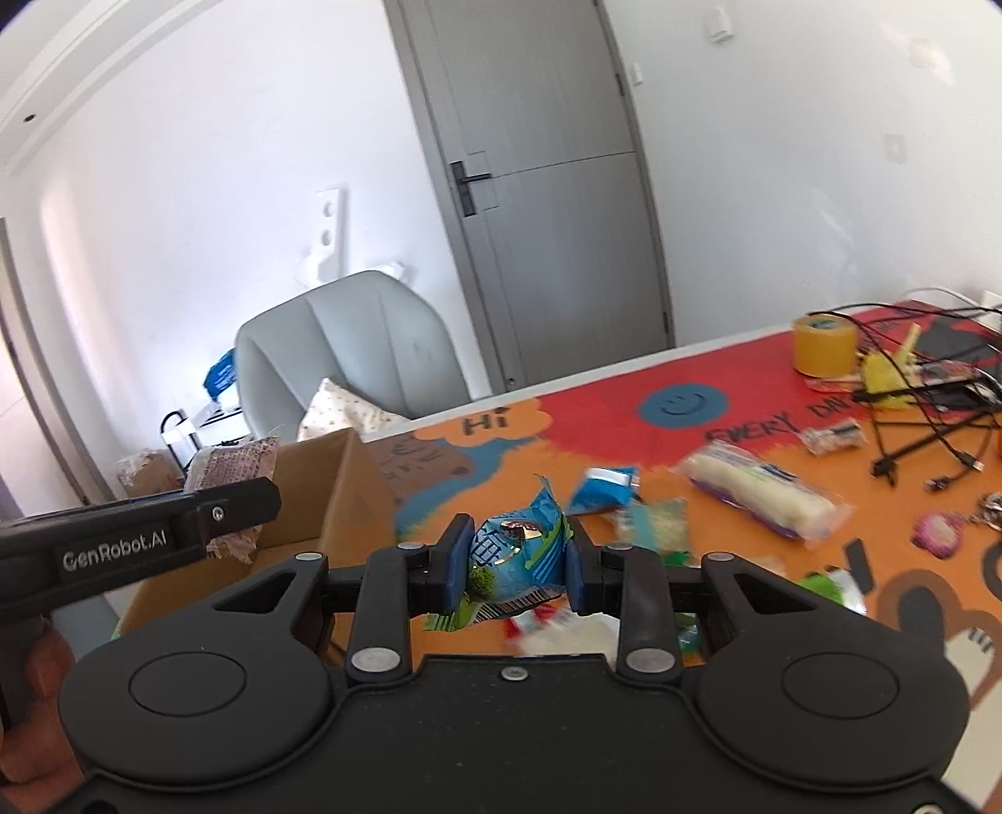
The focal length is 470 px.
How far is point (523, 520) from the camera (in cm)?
12.7
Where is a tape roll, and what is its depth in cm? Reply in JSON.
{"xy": [822, 340], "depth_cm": 41.4}
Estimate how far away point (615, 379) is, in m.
0.55
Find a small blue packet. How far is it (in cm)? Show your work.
Location: (603, 490)
Endpoints: (575, 492), (638, 485)
Size in the image = sqrt((638 - 575)^2 + (492 - 485)^2) = 63 px
Physical size: about 4.8 cm
Depth = focal length * physical size / size in the image = 470 * 4.8 / 63 = 35.8 cm
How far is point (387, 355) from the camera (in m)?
0.99
